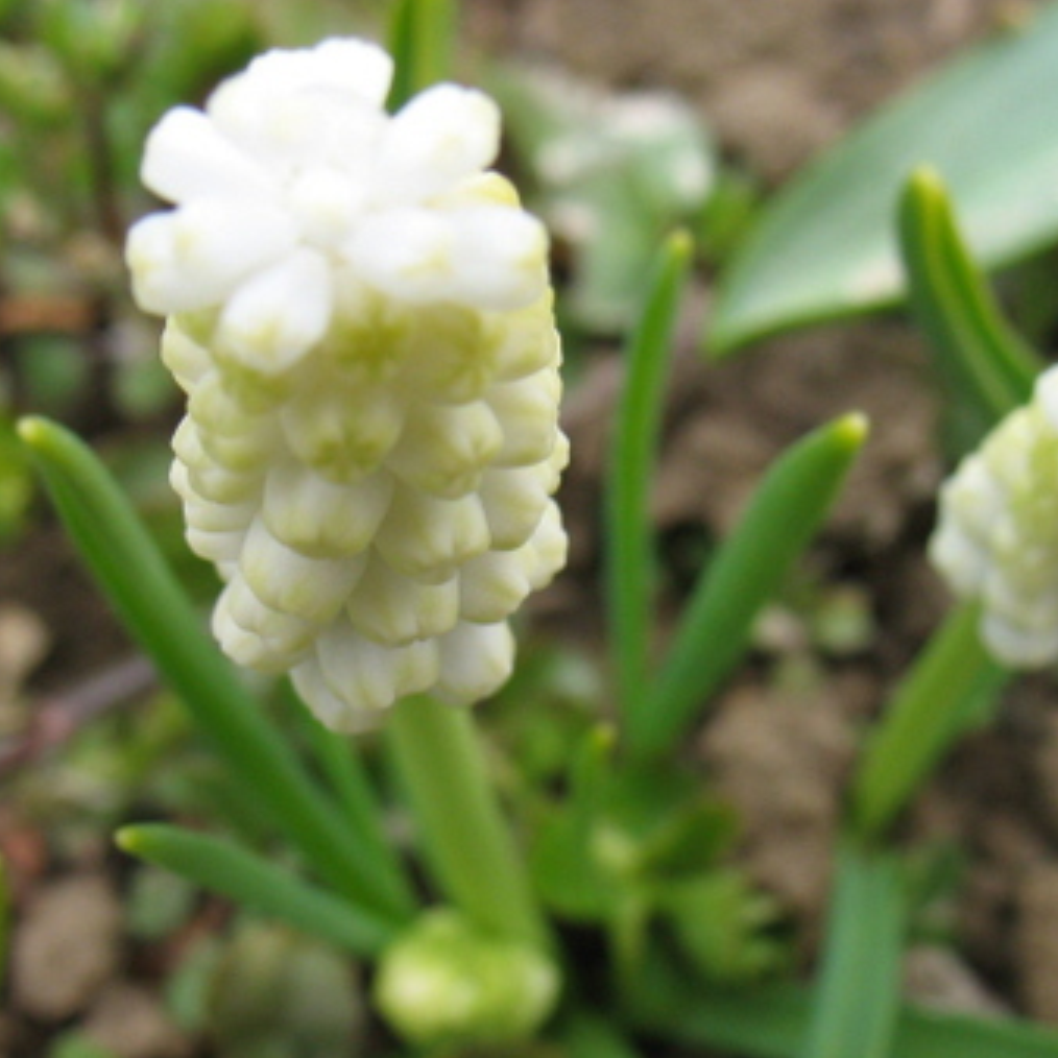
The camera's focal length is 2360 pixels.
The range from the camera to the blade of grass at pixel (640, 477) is 17.9 cm.
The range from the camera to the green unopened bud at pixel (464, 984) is 17.9 cm.
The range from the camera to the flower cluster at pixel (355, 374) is 12.2 cm.
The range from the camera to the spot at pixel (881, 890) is 19.5 cm.
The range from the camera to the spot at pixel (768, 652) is 22.6 cm.
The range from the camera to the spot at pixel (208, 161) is 12.3 cm.
